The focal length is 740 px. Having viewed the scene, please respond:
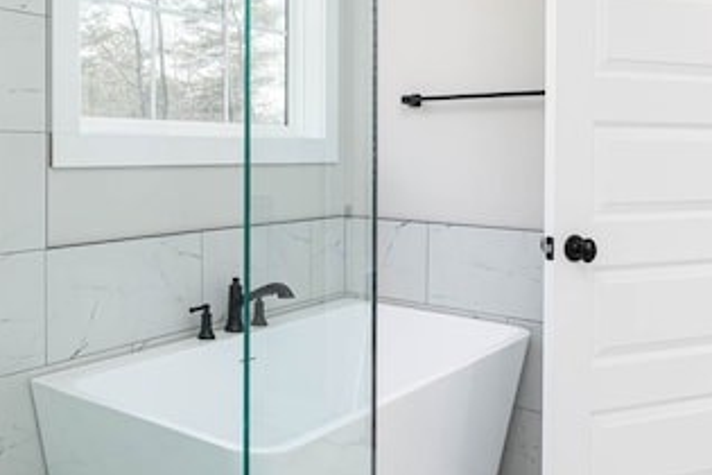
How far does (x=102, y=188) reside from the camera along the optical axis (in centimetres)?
163

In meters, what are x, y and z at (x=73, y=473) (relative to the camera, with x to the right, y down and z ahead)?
(-0.63, 0.52, 1.63)

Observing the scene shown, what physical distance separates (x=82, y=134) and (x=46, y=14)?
30 centimetres

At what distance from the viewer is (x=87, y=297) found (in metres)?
1.67

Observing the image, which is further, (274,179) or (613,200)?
(613,200)

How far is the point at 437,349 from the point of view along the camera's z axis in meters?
2.60

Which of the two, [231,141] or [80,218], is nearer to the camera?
[231,141]

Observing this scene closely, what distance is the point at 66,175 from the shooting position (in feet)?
5.36

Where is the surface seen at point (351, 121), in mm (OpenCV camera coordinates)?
(-11, -203, 1295)

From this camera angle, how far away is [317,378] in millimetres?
1254

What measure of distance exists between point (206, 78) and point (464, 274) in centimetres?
154

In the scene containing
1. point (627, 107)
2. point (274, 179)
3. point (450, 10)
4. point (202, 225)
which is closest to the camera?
point (274, 179)

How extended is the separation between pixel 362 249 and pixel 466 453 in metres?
1.13

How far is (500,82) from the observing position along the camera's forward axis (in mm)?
2610

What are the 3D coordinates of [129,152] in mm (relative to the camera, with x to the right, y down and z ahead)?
(-503, -186, 1588)

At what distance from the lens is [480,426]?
2.33 metres

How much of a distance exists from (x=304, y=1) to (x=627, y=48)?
1.08m

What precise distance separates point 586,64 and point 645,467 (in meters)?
1.03

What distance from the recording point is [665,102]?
203 cm

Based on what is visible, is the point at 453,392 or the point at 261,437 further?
the point at 453,392

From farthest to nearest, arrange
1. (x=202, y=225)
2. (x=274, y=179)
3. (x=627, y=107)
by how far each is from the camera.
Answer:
1. (x=627, y=107)
2. (x=202, y=225)
3. (x=274, y=179)

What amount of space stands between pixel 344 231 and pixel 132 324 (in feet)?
2.17

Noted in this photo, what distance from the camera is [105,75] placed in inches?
61.3
